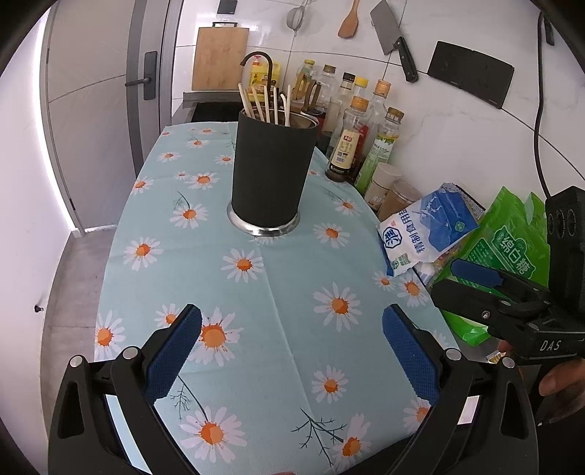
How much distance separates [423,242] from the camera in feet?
1.07

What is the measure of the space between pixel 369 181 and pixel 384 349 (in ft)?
1.13

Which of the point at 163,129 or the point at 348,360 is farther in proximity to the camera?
the point at 163,129

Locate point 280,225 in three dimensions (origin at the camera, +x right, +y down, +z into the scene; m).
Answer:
(-0.022, -0.029, 0.341)

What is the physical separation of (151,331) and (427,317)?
0.37m

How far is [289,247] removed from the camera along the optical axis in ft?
1.08

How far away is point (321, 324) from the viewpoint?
9.95 inches

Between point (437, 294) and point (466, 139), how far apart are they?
0.33m

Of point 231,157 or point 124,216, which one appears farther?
point 231,157

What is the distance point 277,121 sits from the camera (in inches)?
11.67

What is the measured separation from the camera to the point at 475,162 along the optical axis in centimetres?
26.3

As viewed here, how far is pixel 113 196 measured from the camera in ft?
3.74

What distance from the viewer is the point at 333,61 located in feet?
1.87

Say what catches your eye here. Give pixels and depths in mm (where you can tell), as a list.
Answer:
- daisy tablecloth (285, 288): 279 mm
- blue-white salt bag (427, 230): 321 mm
- black utensil holder (272, 171): 268 mm
- green sugar bag (508, 249)
- sink tap (270, 71): 821 mm

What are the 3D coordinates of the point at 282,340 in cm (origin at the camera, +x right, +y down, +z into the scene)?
(-1.4, 10.5, 23.0)

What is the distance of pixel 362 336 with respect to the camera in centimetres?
25.1

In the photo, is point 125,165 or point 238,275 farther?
point 125,165

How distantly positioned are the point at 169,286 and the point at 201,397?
137 millimetres
